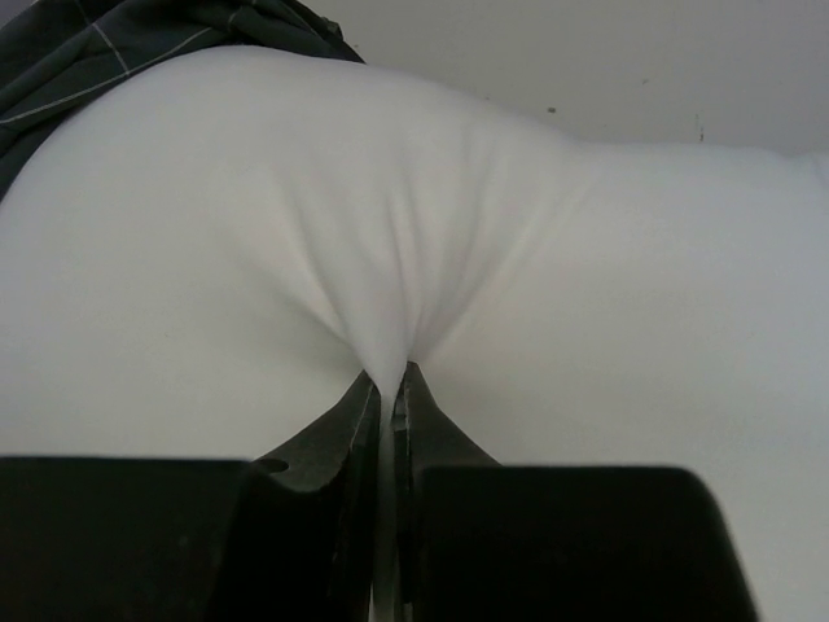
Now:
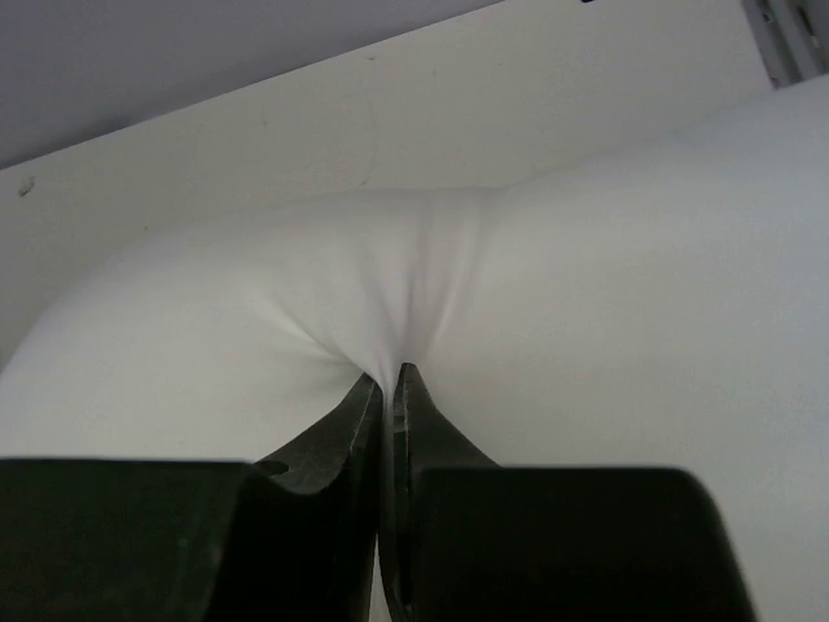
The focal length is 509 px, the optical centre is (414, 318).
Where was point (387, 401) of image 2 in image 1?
on the gripper
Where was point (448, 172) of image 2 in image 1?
[761, 102]
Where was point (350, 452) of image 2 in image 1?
on the gripper
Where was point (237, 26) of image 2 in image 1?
out of view
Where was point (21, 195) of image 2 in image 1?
out of view
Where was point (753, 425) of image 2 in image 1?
out of view
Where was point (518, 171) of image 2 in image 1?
out of view
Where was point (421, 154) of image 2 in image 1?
[730, 71]
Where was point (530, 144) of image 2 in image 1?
out of view
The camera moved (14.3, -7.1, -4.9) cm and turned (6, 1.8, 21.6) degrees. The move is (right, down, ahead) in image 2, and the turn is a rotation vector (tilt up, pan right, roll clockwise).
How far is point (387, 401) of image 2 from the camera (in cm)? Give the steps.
In image 1: it moves with the camera, so can't triangulate
Depth ≈ 11.3 cm
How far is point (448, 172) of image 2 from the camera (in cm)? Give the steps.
In image 1: (761, 102)
Lens distortion: small
Without the rotation = (761, 102) rotated by (-6, -1.8, -21.6) degrees = (636, 64)
Shift in x = 636 − 448 = 188 px
Pixels from centre = 636 − 414 = 222 px
Depth = (focal length × move right − pixels from centre × move ahead) / shift = (509 × 14.3 − 222 × (-4.9)) / 188 = (7278.7 − (-1087.8)) / 188 = 8366.5 / 188 = 44.5 cm
